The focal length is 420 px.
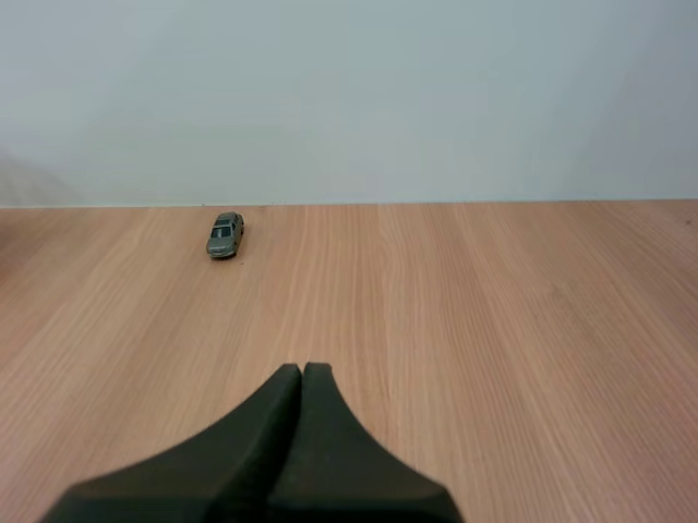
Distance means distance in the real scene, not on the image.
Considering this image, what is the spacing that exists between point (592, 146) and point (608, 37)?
10.6 centimetres

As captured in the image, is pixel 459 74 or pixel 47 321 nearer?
pixel 47 321

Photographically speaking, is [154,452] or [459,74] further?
[459,74]

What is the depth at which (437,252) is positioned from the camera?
0.402m

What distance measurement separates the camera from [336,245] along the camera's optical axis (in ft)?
1.363

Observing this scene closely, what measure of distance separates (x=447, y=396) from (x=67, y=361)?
265 millimetres

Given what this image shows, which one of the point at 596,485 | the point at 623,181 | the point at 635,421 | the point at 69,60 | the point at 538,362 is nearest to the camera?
the point at 596,485

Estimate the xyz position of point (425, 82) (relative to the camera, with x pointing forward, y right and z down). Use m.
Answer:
(0.412, 0.073, -0.180)

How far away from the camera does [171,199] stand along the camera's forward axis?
0.491 m

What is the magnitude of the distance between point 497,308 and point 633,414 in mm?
112

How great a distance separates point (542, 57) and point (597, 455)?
1.144 feet

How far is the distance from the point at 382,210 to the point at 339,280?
0.137 m

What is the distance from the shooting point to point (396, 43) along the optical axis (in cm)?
39.2

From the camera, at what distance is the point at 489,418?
25.2 centimetres

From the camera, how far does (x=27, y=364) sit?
11.64 inches

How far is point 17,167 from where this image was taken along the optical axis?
1.544ft

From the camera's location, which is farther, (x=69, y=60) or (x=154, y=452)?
(x=69, y=60)

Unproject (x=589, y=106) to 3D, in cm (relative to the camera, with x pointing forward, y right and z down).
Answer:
(42.3, 24.0, -16.2)

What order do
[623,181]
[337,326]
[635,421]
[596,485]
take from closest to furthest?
[596,485]
[635,421]
[337,326]
[623,181]

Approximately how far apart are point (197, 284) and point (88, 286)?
0.098 m

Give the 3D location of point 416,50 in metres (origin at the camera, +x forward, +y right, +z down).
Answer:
(0.395, 0.061, -0.203)

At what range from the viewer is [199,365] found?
0.291 meters

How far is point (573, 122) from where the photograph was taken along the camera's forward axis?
17.05 inches
